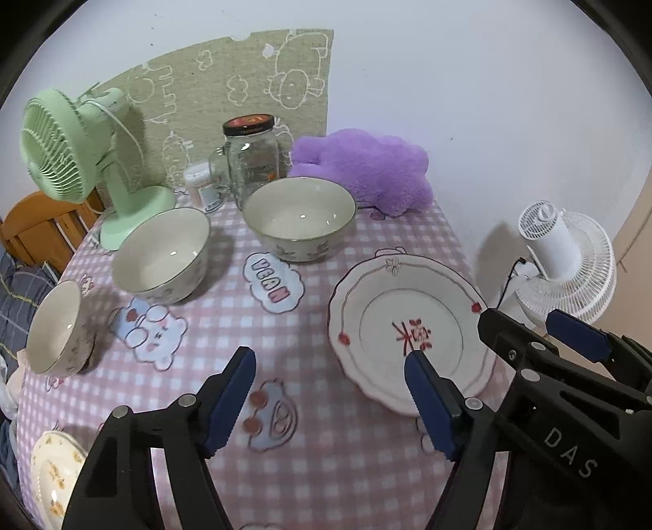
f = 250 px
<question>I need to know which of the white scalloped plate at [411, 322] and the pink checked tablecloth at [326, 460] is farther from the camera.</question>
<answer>The white scalloped plate.</answer>
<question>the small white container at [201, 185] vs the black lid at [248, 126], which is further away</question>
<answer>The small white container.</answer>
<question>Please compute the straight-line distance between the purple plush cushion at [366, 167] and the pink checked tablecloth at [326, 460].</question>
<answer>34.7 cm.</answer>
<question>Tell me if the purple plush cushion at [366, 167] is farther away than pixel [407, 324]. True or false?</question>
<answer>True.</answer>
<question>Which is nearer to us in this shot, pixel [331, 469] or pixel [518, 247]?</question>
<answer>Pixel [331, 469].</answer>
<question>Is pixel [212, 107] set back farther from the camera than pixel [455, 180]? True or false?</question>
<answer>False.</answer>
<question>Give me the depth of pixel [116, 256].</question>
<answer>20.4 cm.</answer>
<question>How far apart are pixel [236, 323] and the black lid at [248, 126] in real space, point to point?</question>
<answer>23.6 cm.</answer>
